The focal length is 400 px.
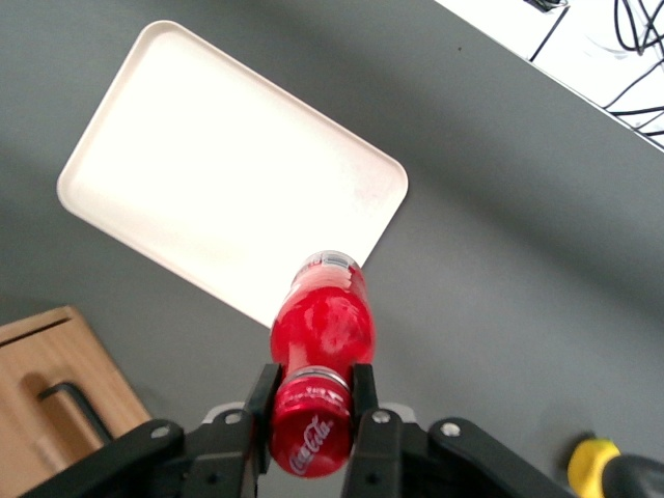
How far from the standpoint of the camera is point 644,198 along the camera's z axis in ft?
1.789

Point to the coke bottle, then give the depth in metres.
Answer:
(320,342), 0.152 metres

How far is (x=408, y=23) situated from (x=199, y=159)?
1.046 ft

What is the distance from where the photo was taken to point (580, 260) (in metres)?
0.547

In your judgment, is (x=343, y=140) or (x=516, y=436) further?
(x=516, y=436)

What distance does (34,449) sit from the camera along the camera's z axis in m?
0.362

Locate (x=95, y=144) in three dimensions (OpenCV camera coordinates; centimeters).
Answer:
(-30.4, -13.2, 50.1)

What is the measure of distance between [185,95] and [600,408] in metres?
0.710

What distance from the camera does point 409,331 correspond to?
1.780 feet

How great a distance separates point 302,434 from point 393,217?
43.1cm

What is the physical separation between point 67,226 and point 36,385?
20.1cm

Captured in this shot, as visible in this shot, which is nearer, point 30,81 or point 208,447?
point 208,447

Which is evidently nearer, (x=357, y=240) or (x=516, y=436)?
(x=357, y=240)

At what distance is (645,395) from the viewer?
0.569m

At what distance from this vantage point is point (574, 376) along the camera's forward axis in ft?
1.838

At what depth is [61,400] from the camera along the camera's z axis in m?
0.416

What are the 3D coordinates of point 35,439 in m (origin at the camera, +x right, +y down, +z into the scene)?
(-0.279, 0.176, 0.367)

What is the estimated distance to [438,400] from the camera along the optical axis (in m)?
0.553
